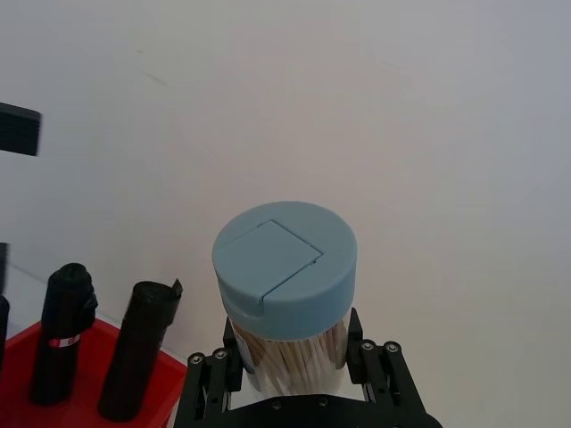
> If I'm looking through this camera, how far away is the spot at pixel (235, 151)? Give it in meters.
0.419m
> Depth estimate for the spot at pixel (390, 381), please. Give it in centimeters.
12.4cm
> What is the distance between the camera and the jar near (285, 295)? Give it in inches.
3.6in
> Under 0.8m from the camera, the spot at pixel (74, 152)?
yes
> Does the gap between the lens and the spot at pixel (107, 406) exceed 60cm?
no
